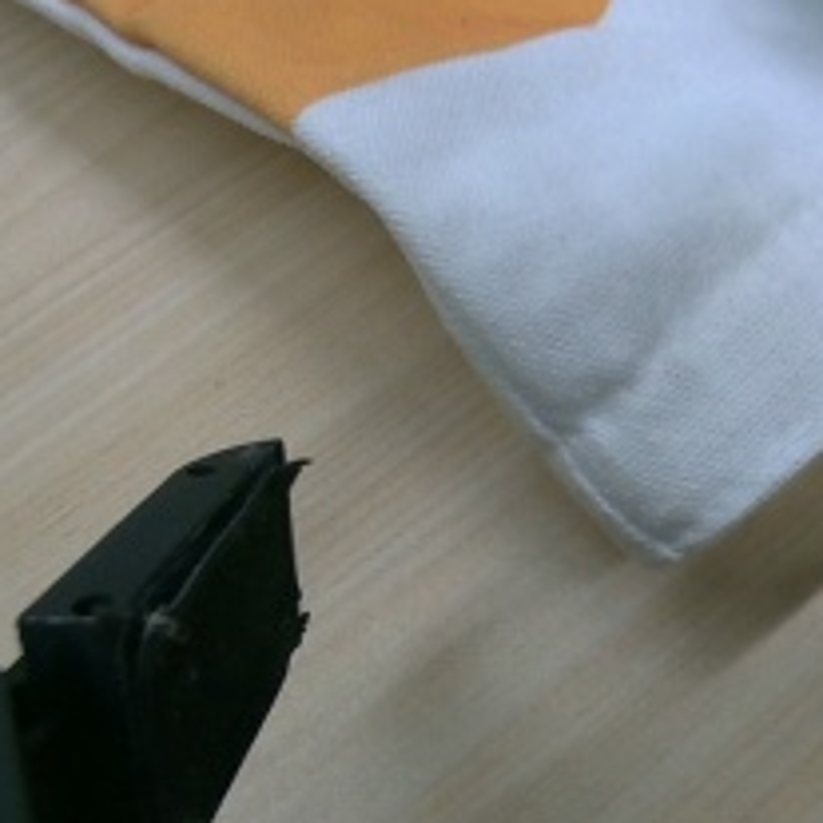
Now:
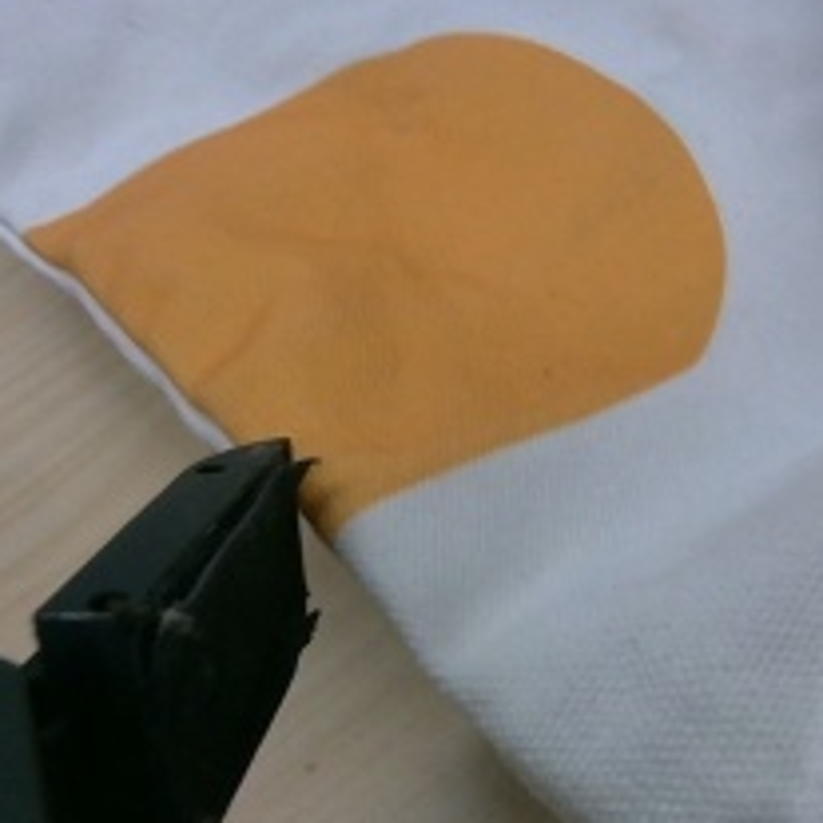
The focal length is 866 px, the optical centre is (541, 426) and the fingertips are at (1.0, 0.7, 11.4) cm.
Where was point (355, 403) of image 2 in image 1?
[294, 29]
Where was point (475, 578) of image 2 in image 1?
[419, 151]
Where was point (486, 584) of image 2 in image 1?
[430, 156]
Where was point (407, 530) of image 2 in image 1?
[356, 117]
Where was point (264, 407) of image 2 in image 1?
[211, 26]
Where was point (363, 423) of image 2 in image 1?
[304, 42]
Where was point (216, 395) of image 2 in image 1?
[156, 18]
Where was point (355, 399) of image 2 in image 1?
[293, 26]
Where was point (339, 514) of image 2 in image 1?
[298, 103]
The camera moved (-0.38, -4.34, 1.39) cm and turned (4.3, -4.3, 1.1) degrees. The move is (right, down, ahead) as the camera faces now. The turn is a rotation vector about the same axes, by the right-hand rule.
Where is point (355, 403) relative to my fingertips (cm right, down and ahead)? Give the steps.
Same point in image 1: (294, 29)
Lens distortion: small
With the camera's turn undone = (294, 29) rotated by (-4.3, 4.3, -1.1) degrees = (363, 115)
Disparity in y = 115 − 403 = -288 px
Pixels from centre = 115 − 426 = -311 px
Depth = (focal length × move down − pixels from centre × move ahead) ÷ disparity = (866 × (-4.34) − (-311) × 1.39) ÷ (-288) = (-3758.44 − (-432.29)) ÷ (-288) = -3326.15 ÷ (-288) = 11.5 cm
Right of the camera = (x − centre x) × depth ÷ focal length = (355 − 541) × 11.5 ÷ 866 = -2.5 cm
Down from the camera = (y − centre y) × depth ÷ focal length = (403 − 426) × 11.5 ÷ 866 = -0.3 cm
From the fingertips = (right, down, depth) − fingertips = (-2.5, -0.3, 11.5) − (1.0, 0.7, 11.4) = (-3.5, -1.0, 0.1) cm
Would the fingertips close on that exact spot? maybe
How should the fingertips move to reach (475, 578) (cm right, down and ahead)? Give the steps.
Same point in image 1: (419, 151)
Lens distortion: small
With the camera's turn undone = (419, 151) rotated by (-4.3, 4.3, -1.1) degrees = (482, 225)
Disparity in y = 225 − 578 = -353 px
Pixels from centre = 225 − 426 = -201 px
Depth = (focal length × move down − pixels from centre × move ahead) ÷ disparity = (866 × (-4.34) − (-201) × 1.39) ÷ (-353) = (-3758.44 − (-279.39)) ÷ (-353) = -3479.05 ÷ (-353) = 9.9 cm
Right of the camera = (x − centre x) × depth ÷ focal length = (475 − 541) × 9.9 ÷ 866 = -0.8 cm
Down from the camera = (y − centre y) × depth ÷ focal length = (578 − 426) × 9.9 ÷ 866 = 1.7 cm
From the fingertips = (right, down, depth) − fingertips = (-0.8, 1.7, 9.9) − (1.0, 0.7, 11.4) = (-1.8, 1.0, -1.5) cm
Would the fingertips close on that exact spot? yes
